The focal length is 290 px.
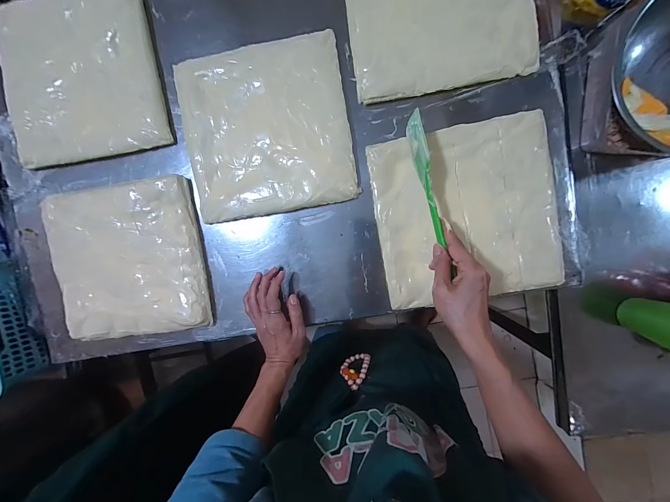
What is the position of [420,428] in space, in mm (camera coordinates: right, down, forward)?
(108, 223, 367)

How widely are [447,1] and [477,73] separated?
0.107 metres

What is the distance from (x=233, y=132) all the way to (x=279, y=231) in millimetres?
168

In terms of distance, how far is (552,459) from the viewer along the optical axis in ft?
0.942

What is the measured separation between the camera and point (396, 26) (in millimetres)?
418

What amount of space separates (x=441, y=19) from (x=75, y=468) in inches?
34.18

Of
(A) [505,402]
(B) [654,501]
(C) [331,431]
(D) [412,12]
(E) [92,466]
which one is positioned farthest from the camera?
(B) [654,501]

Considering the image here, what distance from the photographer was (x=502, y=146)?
1.350 ft

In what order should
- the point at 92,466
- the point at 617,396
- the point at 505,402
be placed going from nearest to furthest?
1. the point at 505,402
2. the point at 92,466
3. the point at 617,396

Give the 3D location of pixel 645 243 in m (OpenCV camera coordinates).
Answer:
(0.536, -0.012, 0.503)

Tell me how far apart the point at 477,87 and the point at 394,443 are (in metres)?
0.473

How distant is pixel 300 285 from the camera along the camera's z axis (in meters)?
0.477

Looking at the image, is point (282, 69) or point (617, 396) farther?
point (617, 396)

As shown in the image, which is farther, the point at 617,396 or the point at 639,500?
the point at 639,500

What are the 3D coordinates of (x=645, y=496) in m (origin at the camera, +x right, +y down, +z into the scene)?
(1.324, 1.049, 1.243)

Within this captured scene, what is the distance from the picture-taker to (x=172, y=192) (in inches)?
17.90

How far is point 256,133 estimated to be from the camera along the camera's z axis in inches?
17.60

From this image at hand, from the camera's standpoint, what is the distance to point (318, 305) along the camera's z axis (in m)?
0.472

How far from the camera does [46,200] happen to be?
47.0cm

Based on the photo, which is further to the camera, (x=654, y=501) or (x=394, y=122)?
(x=654, y=501)

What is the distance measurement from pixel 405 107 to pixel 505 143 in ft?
0.499

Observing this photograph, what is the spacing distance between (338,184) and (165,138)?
11.22 inches

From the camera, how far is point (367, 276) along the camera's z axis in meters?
0.465
